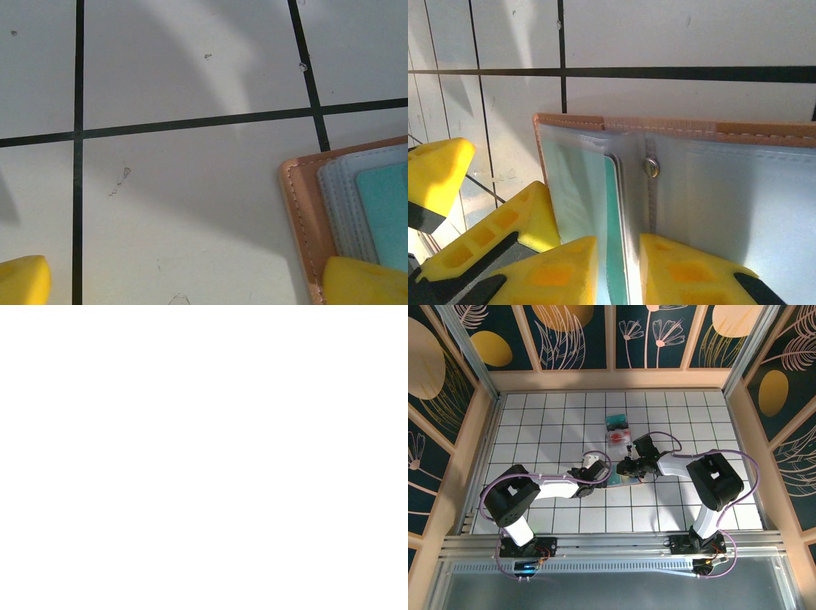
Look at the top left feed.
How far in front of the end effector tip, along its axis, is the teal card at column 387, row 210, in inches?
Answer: 0.3
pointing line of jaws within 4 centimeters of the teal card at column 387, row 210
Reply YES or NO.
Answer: NO
